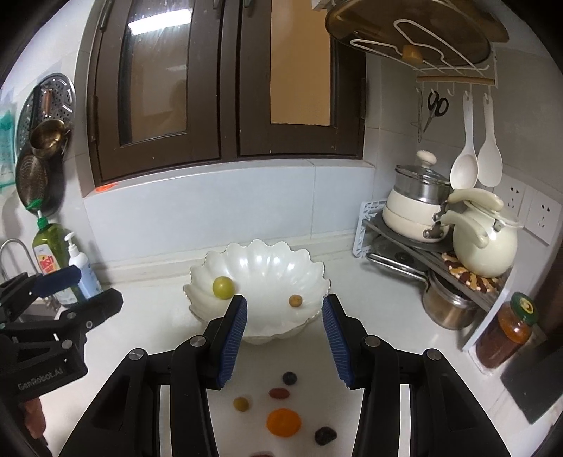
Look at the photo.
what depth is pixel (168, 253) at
49.2 cm

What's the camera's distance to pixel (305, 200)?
53.3 cm

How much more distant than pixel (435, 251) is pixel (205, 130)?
6.9 cm

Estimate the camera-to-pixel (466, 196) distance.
29.2 cm

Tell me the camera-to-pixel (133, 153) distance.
40.8 cm

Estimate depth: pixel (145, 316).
38.0 cm

